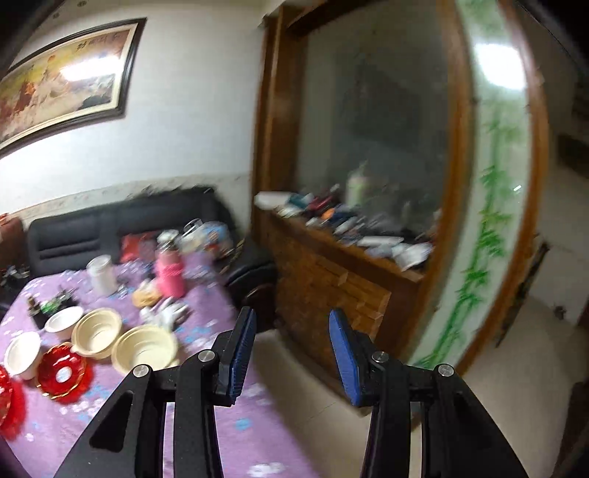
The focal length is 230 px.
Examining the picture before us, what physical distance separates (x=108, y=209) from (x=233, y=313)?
4.741 ft

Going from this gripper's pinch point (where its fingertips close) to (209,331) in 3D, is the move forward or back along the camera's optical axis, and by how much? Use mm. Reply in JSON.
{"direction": "forward", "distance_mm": 347}

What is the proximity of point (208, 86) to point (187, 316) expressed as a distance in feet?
5.984

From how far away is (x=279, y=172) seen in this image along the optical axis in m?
1.513

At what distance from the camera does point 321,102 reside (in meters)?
1.151

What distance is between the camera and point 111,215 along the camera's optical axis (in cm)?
123.5

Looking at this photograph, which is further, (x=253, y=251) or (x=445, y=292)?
(x=253, y=251)

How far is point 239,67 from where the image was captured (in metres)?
1.424

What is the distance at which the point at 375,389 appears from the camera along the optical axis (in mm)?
64

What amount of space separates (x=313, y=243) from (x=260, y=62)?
1772 mm

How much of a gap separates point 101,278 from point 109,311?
0.168 meters

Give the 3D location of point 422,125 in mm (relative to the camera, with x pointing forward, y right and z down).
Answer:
(656, 503, -492)

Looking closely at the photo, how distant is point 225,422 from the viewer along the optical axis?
0.925ft

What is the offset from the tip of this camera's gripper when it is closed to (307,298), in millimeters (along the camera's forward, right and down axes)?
(1029, 83, 195)

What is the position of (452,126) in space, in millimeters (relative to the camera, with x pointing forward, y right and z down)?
(433, 449, -353)

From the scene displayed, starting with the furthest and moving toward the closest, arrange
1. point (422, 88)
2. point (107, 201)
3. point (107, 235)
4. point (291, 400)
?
point (107, 201) > point (107, 235) > point (291, 400) > point (422, 88)

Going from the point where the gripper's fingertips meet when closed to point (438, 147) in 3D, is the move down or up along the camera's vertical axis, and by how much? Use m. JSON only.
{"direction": "up", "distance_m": 0.420}

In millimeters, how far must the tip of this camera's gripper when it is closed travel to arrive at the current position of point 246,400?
306

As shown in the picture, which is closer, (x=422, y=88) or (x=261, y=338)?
(x=422, y=88)

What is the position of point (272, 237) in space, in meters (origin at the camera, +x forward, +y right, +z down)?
(1.434, -0.115, -0.105)

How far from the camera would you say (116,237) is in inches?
49.19

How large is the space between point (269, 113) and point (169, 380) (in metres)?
1.622

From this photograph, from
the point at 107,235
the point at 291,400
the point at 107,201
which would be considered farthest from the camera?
the point at 107,201

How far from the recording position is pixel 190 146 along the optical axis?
1.558 metres

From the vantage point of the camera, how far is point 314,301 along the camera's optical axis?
1.112m

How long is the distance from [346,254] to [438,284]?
0.374 m

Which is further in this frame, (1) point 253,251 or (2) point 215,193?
(2) point 215,193
